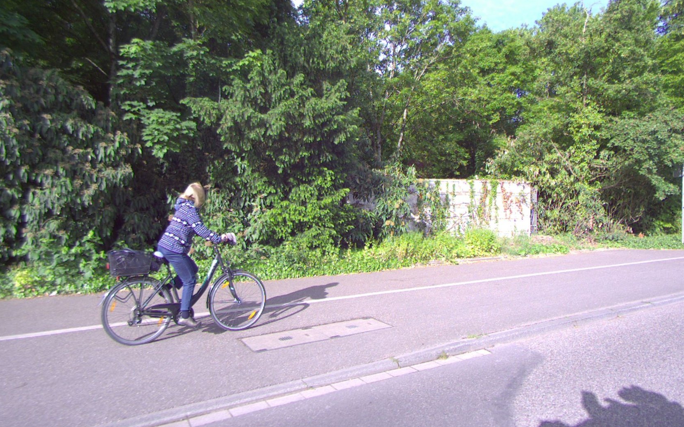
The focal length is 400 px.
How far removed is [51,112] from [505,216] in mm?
17764

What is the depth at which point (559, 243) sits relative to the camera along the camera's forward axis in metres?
13.0

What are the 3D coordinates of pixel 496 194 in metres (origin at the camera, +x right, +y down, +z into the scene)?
(7.17, -0.83, 18.98)

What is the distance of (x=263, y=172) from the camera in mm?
9187

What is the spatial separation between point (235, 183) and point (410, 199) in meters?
10.3

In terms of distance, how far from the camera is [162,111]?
8.04 metres

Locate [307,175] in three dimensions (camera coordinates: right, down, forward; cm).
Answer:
(-77, -81, 888)

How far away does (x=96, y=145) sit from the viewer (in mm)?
7177

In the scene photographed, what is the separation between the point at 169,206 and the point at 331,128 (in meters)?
4.46

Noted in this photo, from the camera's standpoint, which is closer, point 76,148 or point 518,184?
point 76,148

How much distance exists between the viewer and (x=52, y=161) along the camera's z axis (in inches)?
262

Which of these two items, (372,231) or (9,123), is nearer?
(9,123)

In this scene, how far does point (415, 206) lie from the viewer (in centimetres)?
1729

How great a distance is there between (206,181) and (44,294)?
4.11 m

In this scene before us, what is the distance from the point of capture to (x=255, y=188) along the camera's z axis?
28.2 feet

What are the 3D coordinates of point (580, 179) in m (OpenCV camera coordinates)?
(10.81, -1.45, 18.68)

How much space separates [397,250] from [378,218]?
166 centimetres

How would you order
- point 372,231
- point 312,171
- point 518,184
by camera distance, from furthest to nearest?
point 518,184 → point 372,231 → point 312,171

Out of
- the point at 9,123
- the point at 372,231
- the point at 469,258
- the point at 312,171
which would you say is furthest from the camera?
the point at 372,231

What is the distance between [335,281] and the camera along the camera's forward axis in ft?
25.3

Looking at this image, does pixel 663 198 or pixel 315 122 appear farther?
pixel 663 198

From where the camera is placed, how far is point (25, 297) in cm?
594

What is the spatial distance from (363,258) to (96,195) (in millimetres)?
5495
